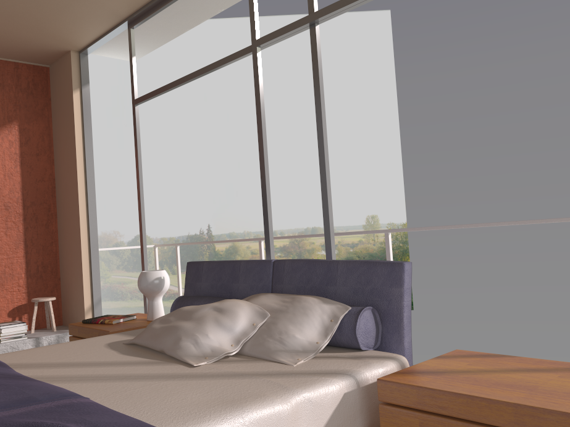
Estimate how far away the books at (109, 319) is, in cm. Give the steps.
Endpoints: (83, 319), (135, 319)
Real span ≈ 37.3 cm
Span in the image = 135 - 83 = 52 px
Focal length ≈ 550 px
Distance from the camera = focal length × real span / span in the image = 550 × 37.3 / 52 = 394.5 cm
